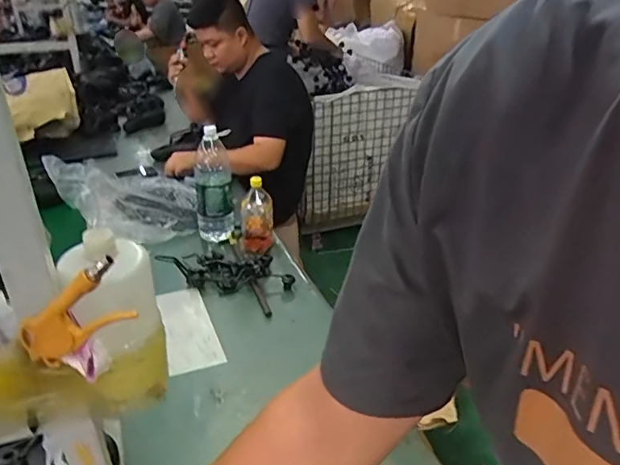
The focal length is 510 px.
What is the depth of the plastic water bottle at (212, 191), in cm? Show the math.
Endpoints: (209, 124), (218, 243)
Physical size: about 33.5 cm
Size in pixels = sqrt((218 - 209)^2 + (243 - 124)^2) = 119 px
Distance from the camera = focal length * physical size / size in pixels = 510 * 33.5 / 119 = 143.6 cm
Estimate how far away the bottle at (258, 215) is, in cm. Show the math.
Endpoints: (256, 175), (257, 254)
Physical size: about 21.7 cm
Size in pixels = sqrt((257 - 256)^2 + (254 - 175)^2) = 79 px
Distance from the camera = focal length * physical size / size in pixels = 510 * 21.7 / 79 = 140.1 cm
